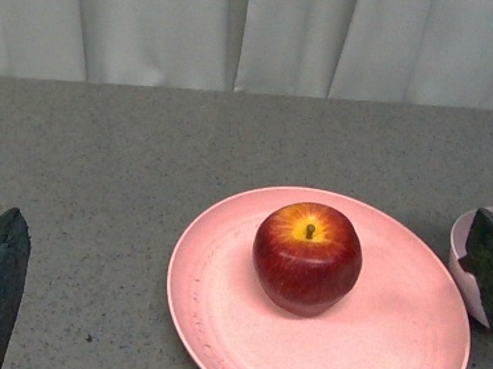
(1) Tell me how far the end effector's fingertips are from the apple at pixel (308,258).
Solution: About 287 millimetres.
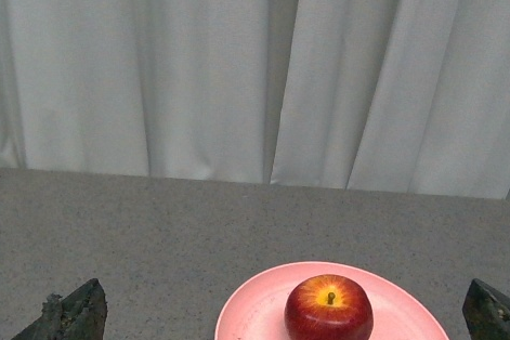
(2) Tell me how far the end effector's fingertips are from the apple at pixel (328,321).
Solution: About 286 millimetres.
